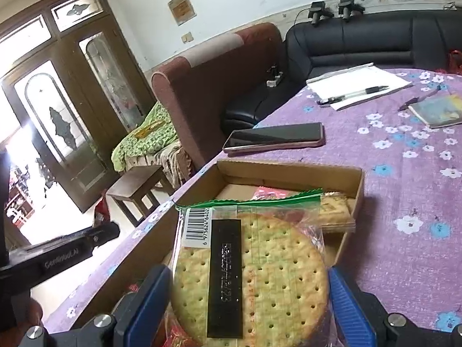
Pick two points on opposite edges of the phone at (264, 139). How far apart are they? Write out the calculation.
True size ~ 16.4 cm
Edge pixels: (224, 144), (324, 133)
Size in pixels = sqrt((324 - 224)**2 + (144 - 133)**2) = 101 px
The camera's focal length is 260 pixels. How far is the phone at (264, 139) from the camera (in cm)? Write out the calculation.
Distance = focal length * true size / size in pixels = 260 * 16.4 / 101 = 42.2 cm
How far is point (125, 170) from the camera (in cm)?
238.1
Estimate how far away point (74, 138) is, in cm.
243.7
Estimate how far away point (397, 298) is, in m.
0.165
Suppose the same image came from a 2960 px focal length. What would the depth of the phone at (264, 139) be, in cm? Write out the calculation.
Distance = focal length * true size / size in pixels = 2960 * 16.4 / 101 = 480.6 cm
